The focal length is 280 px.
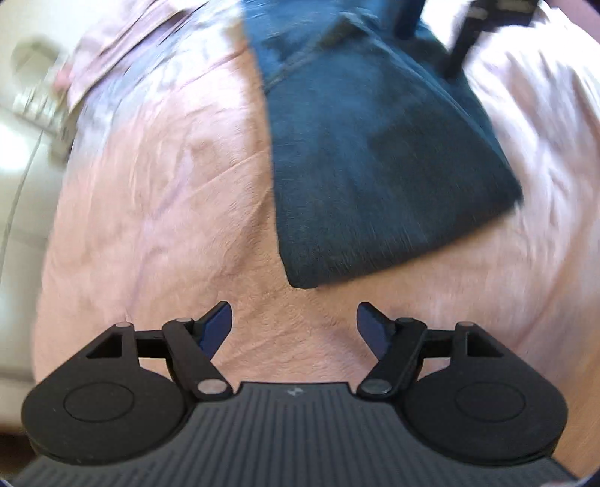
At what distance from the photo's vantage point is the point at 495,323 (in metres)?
0.141

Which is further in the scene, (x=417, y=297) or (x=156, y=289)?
(x=156, y=289)

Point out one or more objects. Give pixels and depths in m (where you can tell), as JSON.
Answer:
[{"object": "pink bedspread", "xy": [158, 210]}, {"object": "pale lilac garment", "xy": [124, 49], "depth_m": 0.677}]

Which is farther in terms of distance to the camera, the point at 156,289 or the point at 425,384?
the point at 156,289

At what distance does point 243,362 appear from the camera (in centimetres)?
22.7

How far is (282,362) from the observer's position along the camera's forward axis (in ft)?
0.695

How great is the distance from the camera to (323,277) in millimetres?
205

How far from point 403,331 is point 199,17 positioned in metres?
0.911

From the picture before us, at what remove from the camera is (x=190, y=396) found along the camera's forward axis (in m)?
0.059

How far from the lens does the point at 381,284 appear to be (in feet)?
0.626

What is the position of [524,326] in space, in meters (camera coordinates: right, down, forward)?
(0.146, 0.053, 0.130)

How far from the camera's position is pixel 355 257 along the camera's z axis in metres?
0.193

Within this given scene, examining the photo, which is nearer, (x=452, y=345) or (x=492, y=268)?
(x=452, y=345)

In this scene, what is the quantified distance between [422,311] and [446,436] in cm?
14.1

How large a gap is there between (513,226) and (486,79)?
5.44 inches

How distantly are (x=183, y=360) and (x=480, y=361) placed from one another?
3.36 inches

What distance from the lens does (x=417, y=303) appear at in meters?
0.174

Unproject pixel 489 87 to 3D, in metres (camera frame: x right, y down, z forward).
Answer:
(0.167, -0.136, 0.173)
